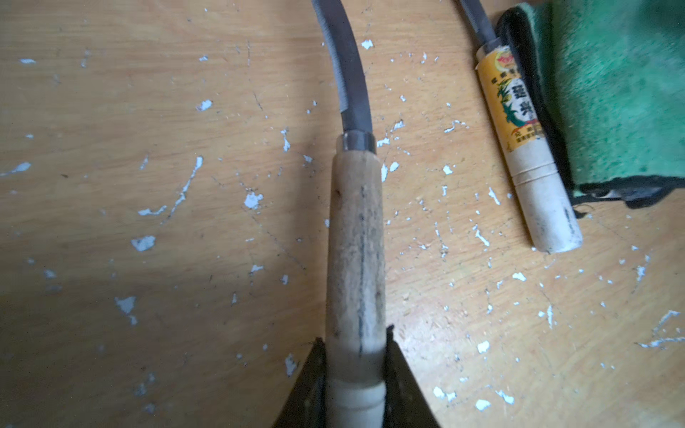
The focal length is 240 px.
the surface at (550, 155) depth estimate - 149 mm
far object the surface at (385, 115) vs the surface at (115, 320) - the surface at (385, 115)
spatial distance the surface at (550, 155) to the surface at (77, 397) - 262 mm
camera range to the surface at (323, 120) - 139 mm
camera range to the surface at (615, 289) - 179 mm
point-to-point distance the surface at (615, 289)–the surface at (323, 120) - 240 mm
